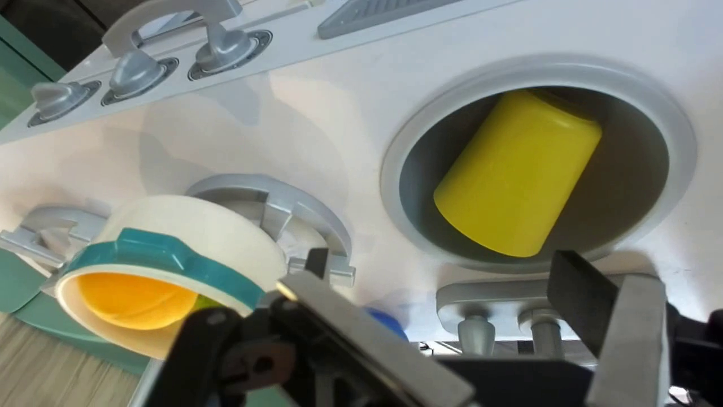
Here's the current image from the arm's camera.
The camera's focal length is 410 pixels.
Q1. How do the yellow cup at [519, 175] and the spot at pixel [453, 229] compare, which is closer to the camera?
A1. The yellow cup at [519, 175]

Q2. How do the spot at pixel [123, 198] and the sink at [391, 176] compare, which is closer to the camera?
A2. The sink at [391, 176]

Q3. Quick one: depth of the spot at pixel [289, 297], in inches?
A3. 4 inches

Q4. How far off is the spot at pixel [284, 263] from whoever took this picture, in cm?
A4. 27 centimetres

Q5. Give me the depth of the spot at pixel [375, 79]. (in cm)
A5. 20 centimetres

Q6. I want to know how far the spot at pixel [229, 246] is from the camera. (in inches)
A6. 9 inches

